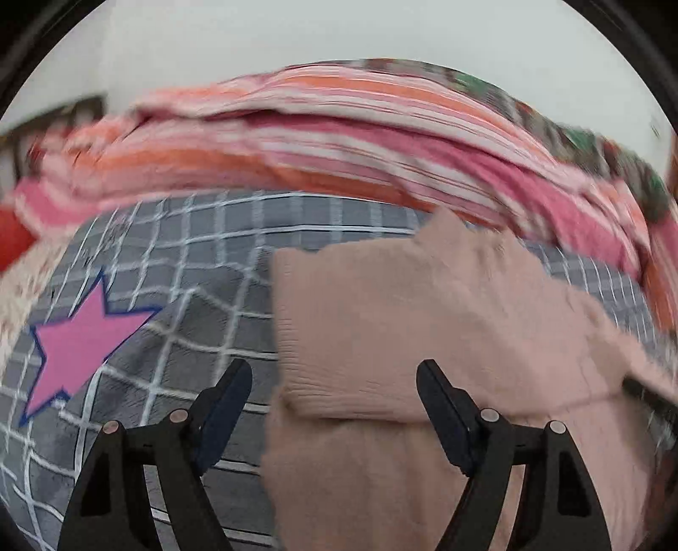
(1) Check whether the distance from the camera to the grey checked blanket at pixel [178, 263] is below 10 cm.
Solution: no
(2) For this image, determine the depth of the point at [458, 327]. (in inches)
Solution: 7.2
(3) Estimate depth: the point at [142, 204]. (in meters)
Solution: 0.256
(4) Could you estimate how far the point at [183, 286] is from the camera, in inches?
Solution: 8.2
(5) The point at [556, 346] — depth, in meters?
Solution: 0.169
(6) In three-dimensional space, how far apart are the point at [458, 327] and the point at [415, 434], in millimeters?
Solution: 95
